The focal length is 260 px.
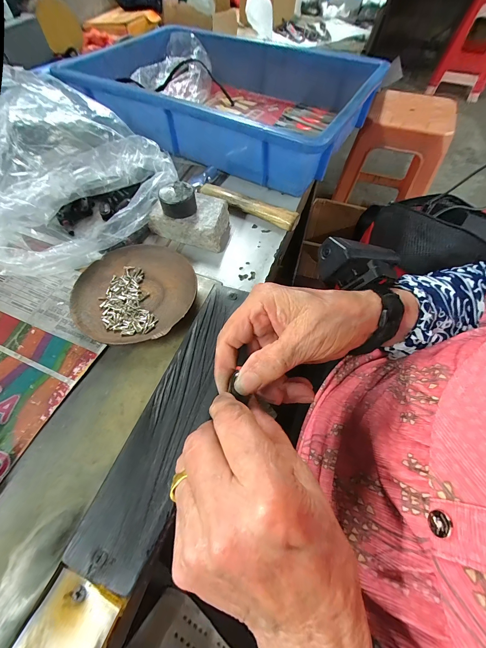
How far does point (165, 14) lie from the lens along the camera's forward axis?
607 mm

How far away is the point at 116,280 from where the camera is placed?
264mm

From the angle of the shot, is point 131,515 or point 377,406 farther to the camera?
point 377,406

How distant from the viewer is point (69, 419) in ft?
0.67

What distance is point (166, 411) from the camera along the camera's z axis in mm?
200

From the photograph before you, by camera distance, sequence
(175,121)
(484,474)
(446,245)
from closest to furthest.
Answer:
(484,474), (175,121), (446,245)

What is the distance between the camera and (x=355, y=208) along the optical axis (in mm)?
1011

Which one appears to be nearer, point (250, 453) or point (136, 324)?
point (250, 453)

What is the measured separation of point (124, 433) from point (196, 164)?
1.246ft

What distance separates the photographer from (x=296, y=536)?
0.333 feet

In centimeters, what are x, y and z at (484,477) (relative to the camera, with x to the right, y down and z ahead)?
(12.6, 8.1, 13.8)

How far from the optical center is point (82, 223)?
32.7 centimetres

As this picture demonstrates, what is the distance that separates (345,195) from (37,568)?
4.544 feet

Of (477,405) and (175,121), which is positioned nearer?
(477,405)

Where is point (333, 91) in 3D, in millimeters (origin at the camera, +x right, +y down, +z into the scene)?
(163, -417, 471)

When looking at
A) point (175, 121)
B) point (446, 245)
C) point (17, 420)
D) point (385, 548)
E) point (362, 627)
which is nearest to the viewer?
point (362, 627)

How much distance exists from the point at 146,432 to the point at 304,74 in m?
0.61

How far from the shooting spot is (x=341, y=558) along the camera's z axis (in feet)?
0.38

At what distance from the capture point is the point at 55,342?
0.24 meters

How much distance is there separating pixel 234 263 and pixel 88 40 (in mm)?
619

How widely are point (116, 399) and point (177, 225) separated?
18.7 centimetres

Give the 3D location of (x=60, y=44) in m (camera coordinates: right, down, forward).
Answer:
(-0.333, -0.511, 0.479)

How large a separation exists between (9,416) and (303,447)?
26.2cm
